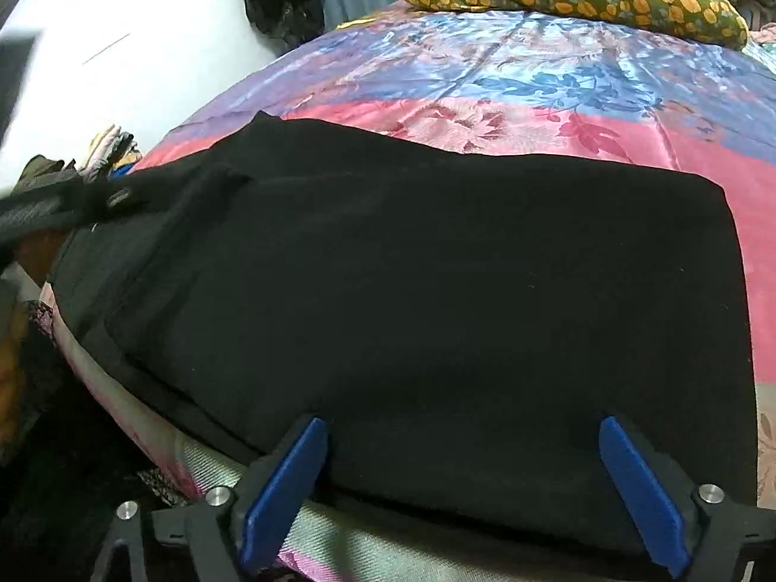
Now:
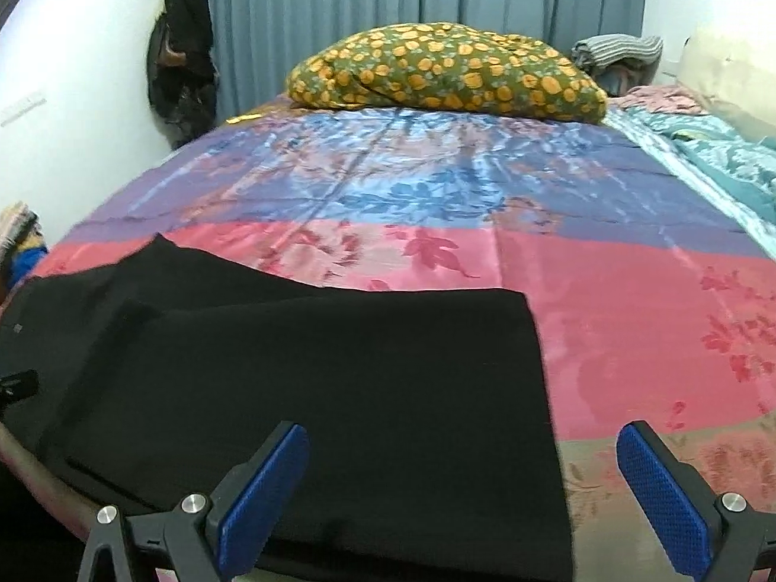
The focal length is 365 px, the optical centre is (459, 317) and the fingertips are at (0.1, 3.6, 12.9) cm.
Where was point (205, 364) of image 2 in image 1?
[308, 233]
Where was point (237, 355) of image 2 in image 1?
[353, 222]
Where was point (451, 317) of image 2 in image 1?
[636, 199]
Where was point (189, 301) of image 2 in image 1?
[294, 169]
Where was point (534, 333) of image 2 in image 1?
[735, 236]
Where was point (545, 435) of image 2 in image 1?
[742, 370]
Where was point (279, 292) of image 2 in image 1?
[413, 156]
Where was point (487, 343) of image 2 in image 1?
[680, 237]
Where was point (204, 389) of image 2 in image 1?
[303, 263]
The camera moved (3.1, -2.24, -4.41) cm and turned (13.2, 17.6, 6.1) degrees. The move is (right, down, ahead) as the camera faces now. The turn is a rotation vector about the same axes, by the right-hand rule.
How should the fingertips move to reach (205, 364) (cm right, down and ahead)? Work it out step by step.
Same point in image 1: (308, 233)
Lens distortion: too large to triangulate
Estimated depth ≈ 17.7 cm
Right of the camera ≈ -15.1 cm
Down from the camera ≈ 2.8 cm
From the fingertips = (right, down, depth) - fingertips = (-15.1, 2.8, 17.7) - (0.1, 3.6, 12.9) = (-15.2, -0.8, 4.8) cm
If I closed now, would that point be between the fingertips? no
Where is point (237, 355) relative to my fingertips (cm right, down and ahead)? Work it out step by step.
Same point in image 1: (353, 222)
Lens distortion: too large to triangulate
Estimated depth ≈ 18.5 cm
Right of the camera ≈ -13.0 cm
Down from the camera ≈ 2.2 cm
From the fingertips = (right, down, depth) - fingertips = (-13.0, 2.2, 18.5) - (0.1, 3.6, 12.9) = (-13.1, -1.4, 5.6) cm
If I closed now, would that point be between the fingertips? no
